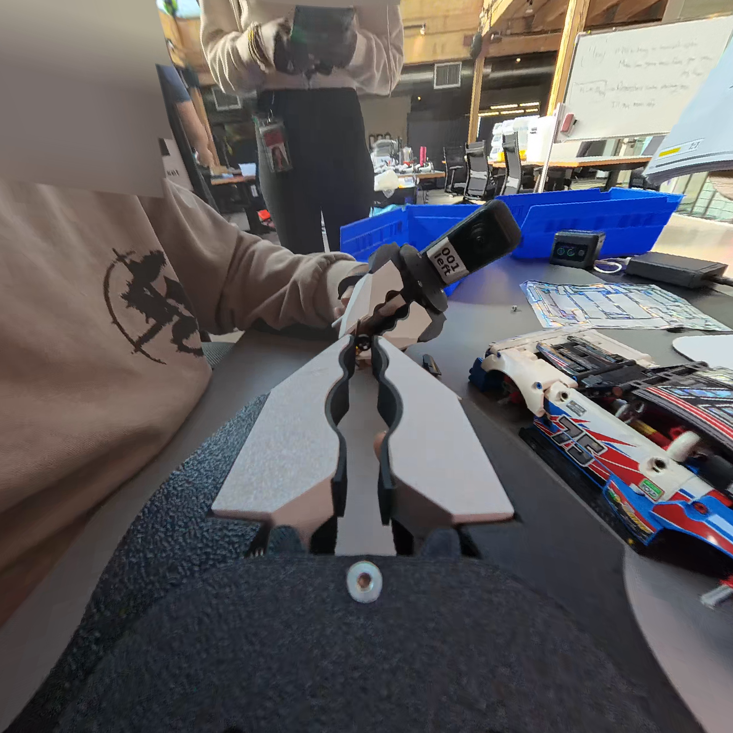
### From the camera, how far is point (359, 473)? Roughly is fine.
approximately 0.23m

### Which is the more faraway one, point (112, 451) or the tabletop at (515, 555)?
point (112, 451)

### How far away from the viewer does point (673, 559) sit? Roughly is fine.
approximately 0.17m

### What's the range from the camera to point (666, 47)? Roughly is fine.
approximately 2.04m

### Say how far the tabletop at (515, 555) is from point (359, 473). Roughly is fine.
approximately 0.18m

### i need the depth for point (341, 31)
Roughly is fine.
approximately 0.58m

